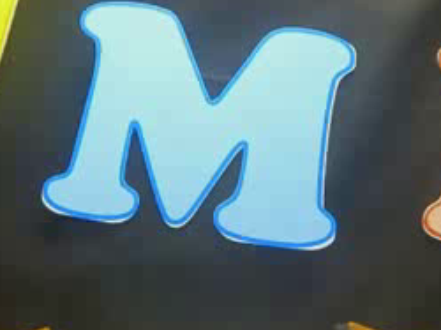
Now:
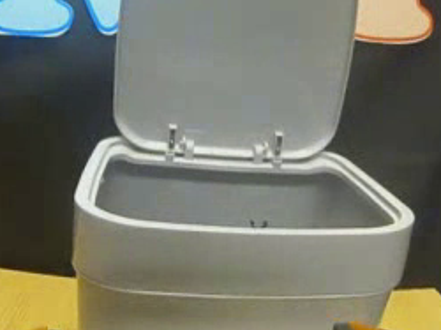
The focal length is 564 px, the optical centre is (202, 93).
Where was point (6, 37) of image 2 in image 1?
[64, 218]
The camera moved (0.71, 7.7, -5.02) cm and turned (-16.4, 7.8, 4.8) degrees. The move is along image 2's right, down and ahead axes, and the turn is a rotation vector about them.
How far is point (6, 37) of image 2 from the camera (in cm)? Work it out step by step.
Match in image 1: (64, 218)
Lens distortion: too large to triangulate
Depth by eye ~ 70.7 cm
